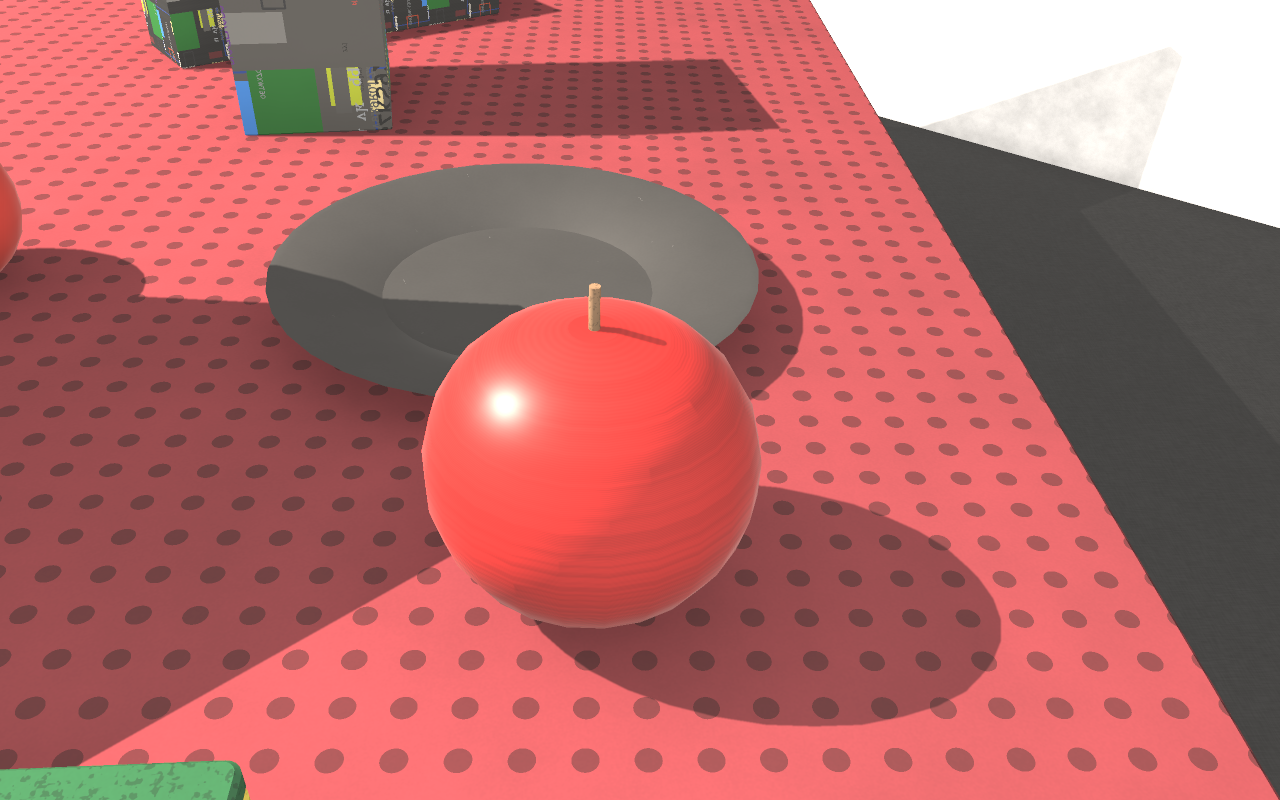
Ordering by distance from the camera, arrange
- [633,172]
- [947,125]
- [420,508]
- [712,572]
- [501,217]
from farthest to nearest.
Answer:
[947,125] → [633,172] → [501,217] → [420,508] → [712,572]

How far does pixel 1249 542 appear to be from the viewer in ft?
4.216

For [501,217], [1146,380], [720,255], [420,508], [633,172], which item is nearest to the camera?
[420,508]

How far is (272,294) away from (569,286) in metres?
0.100

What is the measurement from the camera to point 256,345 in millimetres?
337

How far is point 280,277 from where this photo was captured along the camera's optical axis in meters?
0.344

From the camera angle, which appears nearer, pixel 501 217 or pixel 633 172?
pixel 501 217

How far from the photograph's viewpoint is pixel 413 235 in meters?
0.389

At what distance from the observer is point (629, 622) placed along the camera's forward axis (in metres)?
0.227

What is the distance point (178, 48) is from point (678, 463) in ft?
1.518

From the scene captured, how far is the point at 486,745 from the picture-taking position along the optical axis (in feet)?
0.714

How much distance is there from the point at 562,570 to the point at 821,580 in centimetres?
8.2

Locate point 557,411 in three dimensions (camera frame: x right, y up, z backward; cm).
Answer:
(-1.6, -0.2, -20.4)

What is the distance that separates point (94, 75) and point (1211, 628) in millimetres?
1200

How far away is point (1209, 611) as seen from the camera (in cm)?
118.8

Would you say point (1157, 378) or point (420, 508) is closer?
point (420, 508)

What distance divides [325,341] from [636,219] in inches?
5.38

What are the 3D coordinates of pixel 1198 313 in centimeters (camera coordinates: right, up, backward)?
(94.2, 14.6, -174.4)

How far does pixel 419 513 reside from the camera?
27.5cm

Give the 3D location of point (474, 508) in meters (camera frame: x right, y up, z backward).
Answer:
(-0.034, -0.022, -0.209)

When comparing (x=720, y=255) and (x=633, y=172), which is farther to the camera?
(x=633, y=172)

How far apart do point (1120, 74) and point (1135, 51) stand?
51 mm

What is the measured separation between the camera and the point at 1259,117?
1.965m
